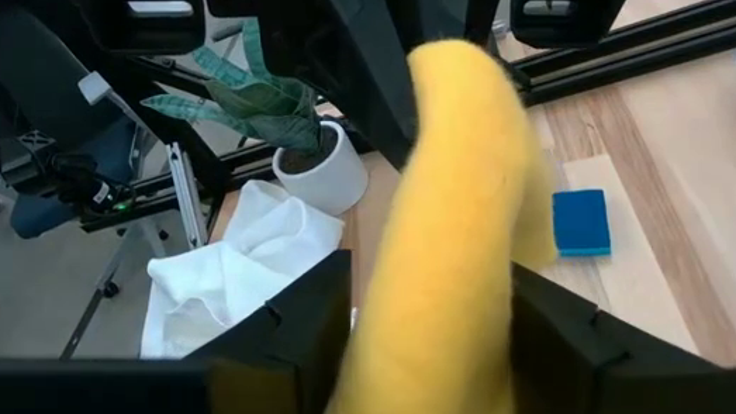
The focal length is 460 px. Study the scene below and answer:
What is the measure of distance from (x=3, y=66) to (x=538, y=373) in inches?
83.89

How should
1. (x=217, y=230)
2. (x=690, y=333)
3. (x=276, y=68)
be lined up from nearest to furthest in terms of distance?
(x=276, y=68) < (x=690, y=333) < (x=217, y=230)

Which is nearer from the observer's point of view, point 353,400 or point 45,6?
point 353,400

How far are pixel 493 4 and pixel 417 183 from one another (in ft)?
0.286

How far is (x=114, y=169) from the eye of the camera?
1.687 m

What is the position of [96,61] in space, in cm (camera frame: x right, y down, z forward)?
(-31.1, -16.7, 52.0)

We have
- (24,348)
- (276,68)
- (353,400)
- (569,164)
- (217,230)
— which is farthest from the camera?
(24,348)

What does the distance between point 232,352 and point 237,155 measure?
0.671 metres

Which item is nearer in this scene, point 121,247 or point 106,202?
point 106,202

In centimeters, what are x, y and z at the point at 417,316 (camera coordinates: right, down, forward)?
(0.8, 1.8, 7.5)

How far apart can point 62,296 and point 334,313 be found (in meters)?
2.645

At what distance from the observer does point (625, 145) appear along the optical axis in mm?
448

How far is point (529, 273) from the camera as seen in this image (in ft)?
0.290

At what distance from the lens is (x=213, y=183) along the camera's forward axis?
2.166 ft

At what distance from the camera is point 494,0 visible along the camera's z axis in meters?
0.140

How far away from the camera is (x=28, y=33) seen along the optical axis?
1623mm

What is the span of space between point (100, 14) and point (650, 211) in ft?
1.374

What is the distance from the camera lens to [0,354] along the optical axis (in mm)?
2140

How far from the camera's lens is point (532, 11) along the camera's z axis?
173 millimetres

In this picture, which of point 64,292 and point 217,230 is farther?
point 64,292

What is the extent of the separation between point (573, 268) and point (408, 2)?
0.335 metres

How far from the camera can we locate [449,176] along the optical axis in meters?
0.082

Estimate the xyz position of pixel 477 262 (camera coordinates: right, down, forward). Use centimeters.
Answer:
(1.9, 0.9, 7.8)
